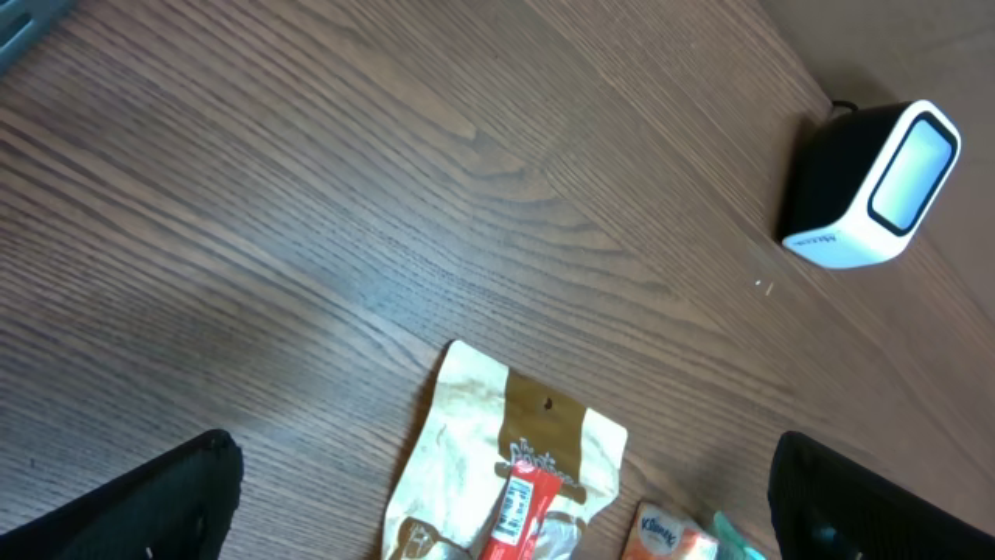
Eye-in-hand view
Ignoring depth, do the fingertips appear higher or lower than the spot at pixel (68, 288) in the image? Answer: lower
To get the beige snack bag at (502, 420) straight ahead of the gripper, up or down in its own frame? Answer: down
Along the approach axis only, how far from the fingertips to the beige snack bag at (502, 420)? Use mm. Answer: ~151 mm
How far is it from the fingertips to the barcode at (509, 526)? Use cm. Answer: ~19.9 cm
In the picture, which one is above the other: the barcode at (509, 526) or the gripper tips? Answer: the gripper tips
